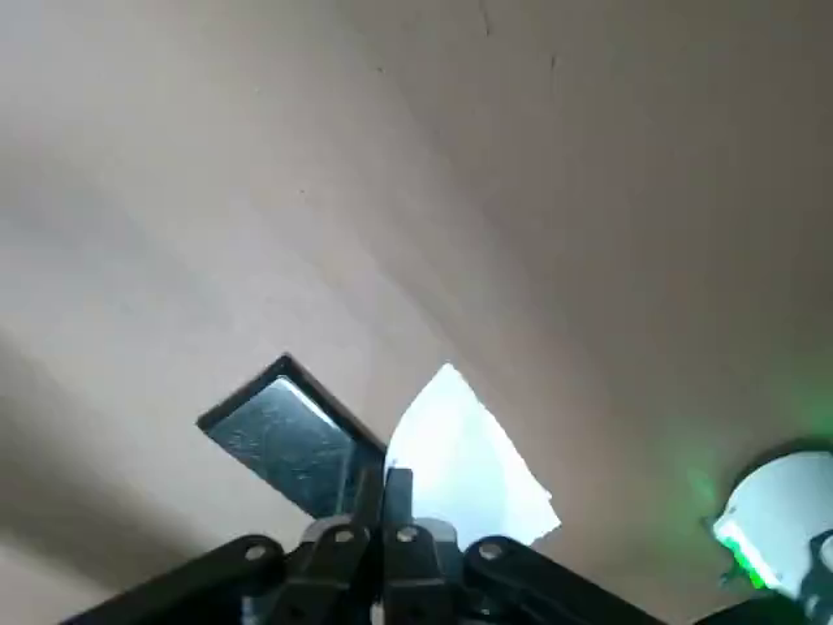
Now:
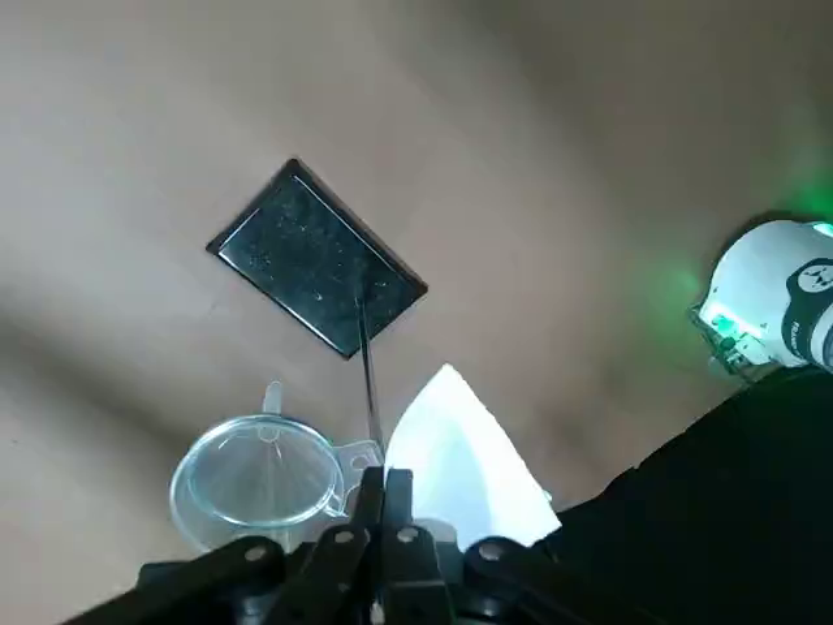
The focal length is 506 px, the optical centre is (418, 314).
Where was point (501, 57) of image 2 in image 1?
[505, 283]
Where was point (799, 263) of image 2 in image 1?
[825, 525]
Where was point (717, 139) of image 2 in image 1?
[746, 366]
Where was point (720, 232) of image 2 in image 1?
[744, 450]
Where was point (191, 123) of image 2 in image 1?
[187, 321]
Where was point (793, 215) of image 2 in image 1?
[830, 447]
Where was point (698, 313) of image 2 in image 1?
[712, 525]
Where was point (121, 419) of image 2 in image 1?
[109, 552]
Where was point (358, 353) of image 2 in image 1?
hidden
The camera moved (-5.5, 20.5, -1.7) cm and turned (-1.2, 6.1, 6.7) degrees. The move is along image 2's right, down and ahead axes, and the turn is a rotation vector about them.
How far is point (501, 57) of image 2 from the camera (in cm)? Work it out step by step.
In image 1: (505, 283)
Lens distortion: small
Corrected for the turn = (505, 283) rotated by (1.2, -6.1, -6.7) degrees = (446, 266)
Disparity in y = 266 - 57 = 209 px
Pixels from centre = 266 - 314 = -48 px
Depth = (focal length * move down - pixels from centre * move ahead) / disparity = (506 * 20.5 - (-48) * (-1.7)) / 209 = (10373 - 81.6) / 209 = 10291.4 / 209 = 49.2 cm
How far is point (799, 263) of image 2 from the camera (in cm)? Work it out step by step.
In image 1: (825, 525)
Lens distortion: small
Corrected for the turn = (825, 525) rotated by (1.2, -6.1, -6.7) degrees = (759, 456)
Disparity in y = 456 - 263 = 193 px
Pixels from centre = 456 - 314 = 142 px
Depth = (focal length * move down - pixels from centre * move ahead) / disparity = (506 * 20.5 - 142 * (-1.7)) / 193 = (10373 - (-241.4)) / 193 = 10614.4 / 193 = 55.0 cm
